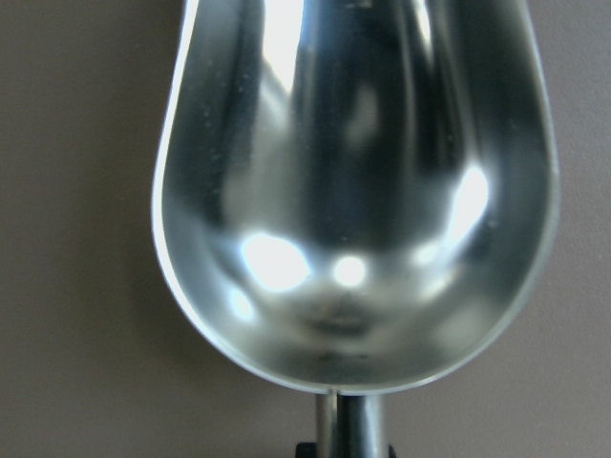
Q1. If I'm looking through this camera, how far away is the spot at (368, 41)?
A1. 13.6 centimeters.

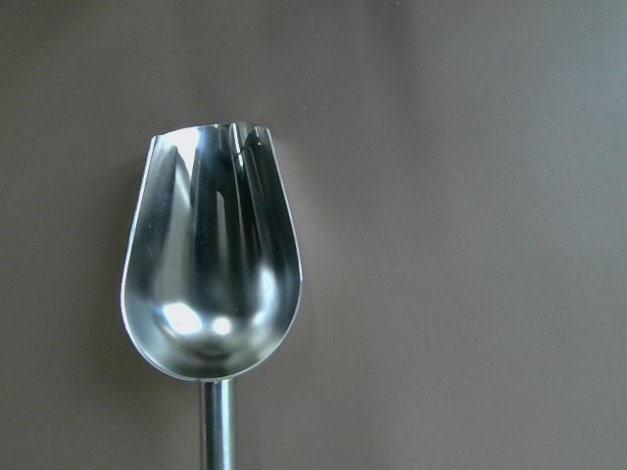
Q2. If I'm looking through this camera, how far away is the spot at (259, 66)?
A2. 27.6 centimeters.

